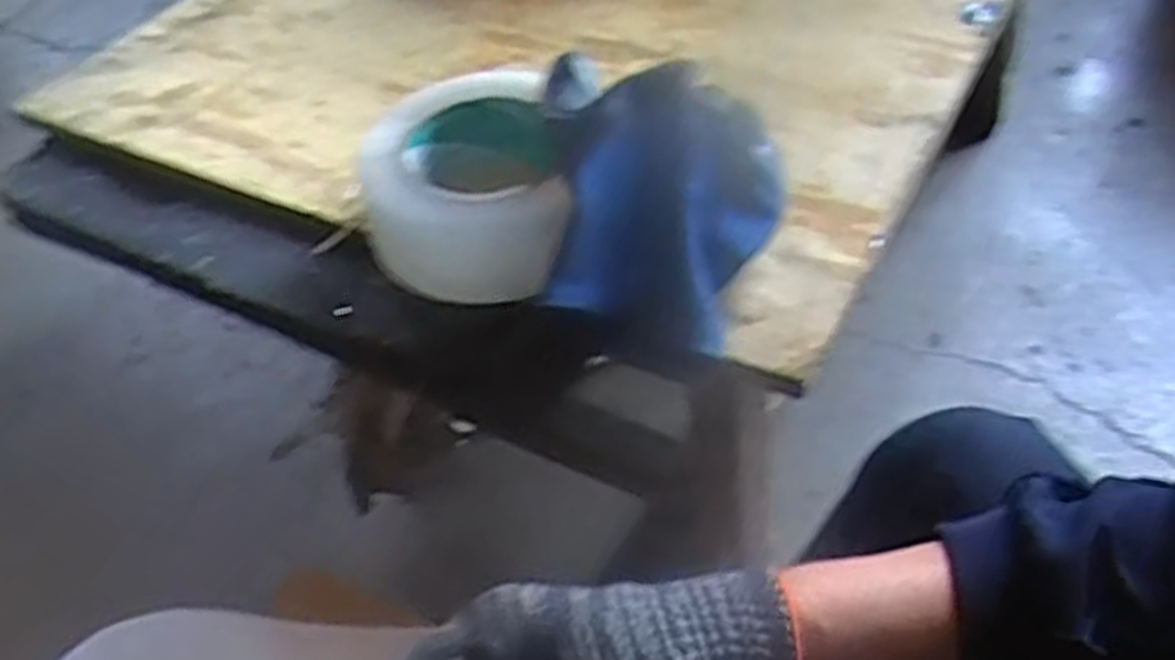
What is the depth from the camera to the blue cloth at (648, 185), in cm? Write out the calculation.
Edge pixels: (673, 60), (673, 346)
Physical size parallel to the image plane ≈ 13.1 cm
Apparent size = 346 - 60 = 286 px
Focal length ≈ 1060 px
Distance from the camera = focal length · physical size / apparent size = 1060 · 13.1 / 286 = 48.6 cm
